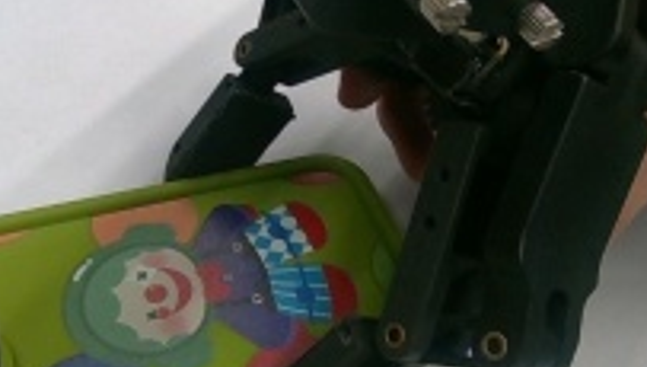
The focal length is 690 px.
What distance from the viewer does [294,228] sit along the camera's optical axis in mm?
203

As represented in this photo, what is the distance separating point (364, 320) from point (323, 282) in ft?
0.137

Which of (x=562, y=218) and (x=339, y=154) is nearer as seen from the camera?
(x=562, y=218)

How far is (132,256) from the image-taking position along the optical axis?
18.9 cm

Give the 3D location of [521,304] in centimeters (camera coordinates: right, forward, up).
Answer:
(3.6, 13.2, -2.3)

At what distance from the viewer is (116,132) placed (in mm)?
237

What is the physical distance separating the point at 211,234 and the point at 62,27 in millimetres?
131

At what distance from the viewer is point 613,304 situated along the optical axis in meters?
0.217

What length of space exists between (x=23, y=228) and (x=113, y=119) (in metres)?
0.063

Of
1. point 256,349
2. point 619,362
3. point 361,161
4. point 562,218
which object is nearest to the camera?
point 562,218

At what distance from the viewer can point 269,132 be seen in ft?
0.687

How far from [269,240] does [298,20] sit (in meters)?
0.062

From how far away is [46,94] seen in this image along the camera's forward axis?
24.5 cm

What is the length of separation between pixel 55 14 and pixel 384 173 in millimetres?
151

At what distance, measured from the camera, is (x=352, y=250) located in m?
0.201

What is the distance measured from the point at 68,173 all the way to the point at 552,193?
0.155 metres

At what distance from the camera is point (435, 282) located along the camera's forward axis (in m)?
0.139

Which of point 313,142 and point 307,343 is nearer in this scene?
point 307,343

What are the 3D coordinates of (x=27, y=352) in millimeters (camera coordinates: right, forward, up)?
(-74, 165, -42)

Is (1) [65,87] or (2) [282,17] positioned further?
(1) [65,87]

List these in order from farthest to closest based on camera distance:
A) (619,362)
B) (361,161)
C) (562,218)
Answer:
(361,161)
(619,362)
(562,218)

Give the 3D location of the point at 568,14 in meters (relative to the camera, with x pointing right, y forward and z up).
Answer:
(0.045, 0.133, 0.031)

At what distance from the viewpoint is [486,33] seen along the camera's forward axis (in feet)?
0.446
